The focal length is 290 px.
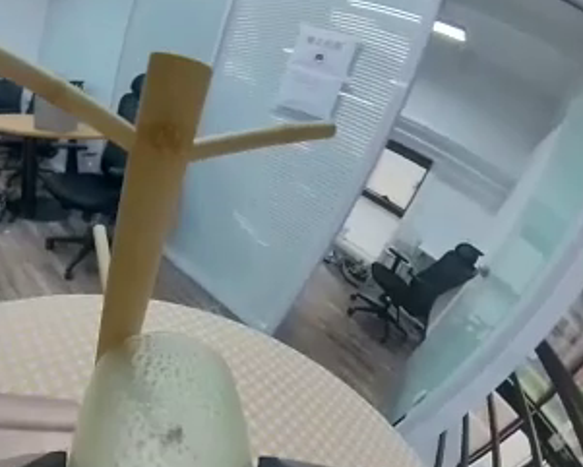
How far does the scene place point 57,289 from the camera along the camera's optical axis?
1.24 m

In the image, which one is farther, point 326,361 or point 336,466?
point 326,361

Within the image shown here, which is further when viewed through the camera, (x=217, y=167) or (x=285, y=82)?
(x=217, y=167)

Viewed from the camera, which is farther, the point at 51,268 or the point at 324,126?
the point at 51,268

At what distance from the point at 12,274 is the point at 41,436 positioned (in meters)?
1.74

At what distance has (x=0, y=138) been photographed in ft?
7.01

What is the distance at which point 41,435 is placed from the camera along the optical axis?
0.10 metres

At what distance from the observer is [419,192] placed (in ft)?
14.40

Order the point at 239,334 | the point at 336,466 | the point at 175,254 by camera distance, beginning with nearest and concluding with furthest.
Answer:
the point at 336,466
the point at 239,334
the point at 175,254

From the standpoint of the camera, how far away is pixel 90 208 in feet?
4.20

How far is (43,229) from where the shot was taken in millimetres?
1685

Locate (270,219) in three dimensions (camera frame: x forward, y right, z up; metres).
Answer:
(1.791, -0.121, 0.080)

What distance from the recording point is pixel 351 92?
154.1 centimetres

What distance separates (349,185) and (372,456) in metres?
1.32

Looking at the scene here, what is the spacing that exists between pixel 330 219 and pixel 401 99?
0.67 metres

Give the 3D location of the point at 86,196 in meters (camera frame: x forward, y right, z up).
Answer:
(1.312, -1.033, 0.255)

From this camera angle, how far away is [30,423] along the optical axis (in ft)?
0.32

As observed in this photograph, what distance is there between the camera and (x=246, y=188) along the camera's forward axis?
72.49 inches

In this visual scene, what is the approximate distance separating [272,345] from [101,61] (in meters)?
3.08

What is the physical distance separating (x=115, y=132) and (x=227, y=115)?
1.92 metres

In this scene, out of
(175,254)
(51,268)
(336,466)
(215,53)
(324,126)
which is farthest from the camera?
(175,254)

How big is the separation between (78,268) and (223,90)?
146.0 cm

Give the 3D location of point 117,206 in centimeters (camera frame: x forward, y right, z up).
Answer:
(141.7, -90.6, 19.2)
